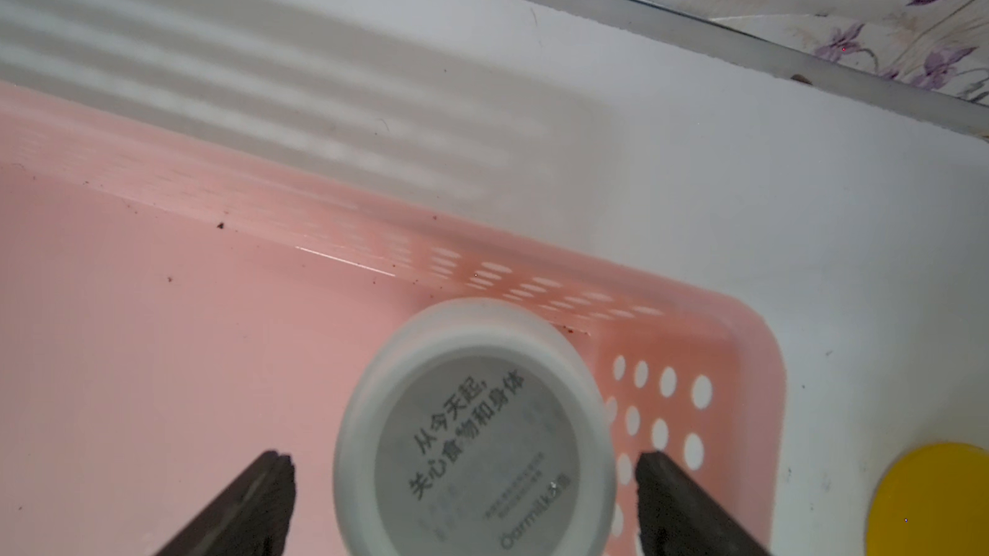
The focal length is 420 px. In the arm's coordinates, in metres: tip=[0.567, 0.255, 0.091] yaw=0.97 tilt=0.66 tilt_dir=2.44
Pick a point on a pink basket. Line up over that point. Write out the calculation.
Pink basket: pixel (681, 354)
Where the gripper would land: (441, 407)
Error right in the picture ≈ 0.069 m
Error up in the picture ≈ 0.024 m
Picture right, in the arm's axes = (cos(yaw), sin(yaw)) = (cos(0.97), sin(0.97)) = (0.565, 0.825)
Picture up, in the arm's axes = (-sin(yaw), cos(yaw)) = (-0.825, 0.565)
Move = error right * picture right + error up * picture up = 0.069 * (0.565, 0.825) + 0.024 * (-0.825, 0.565) = (0.019, 0.070) m
Target = tip + move = (0.567, 0.255) + (0.019, 0.070) = (0.586, 0.325) m
Distance to move = sqrt(0.019^2 + 0.070^2) = 0.073 m
Lined up before moving (within 0.02 m)? 0.073 >= 0.02, so no
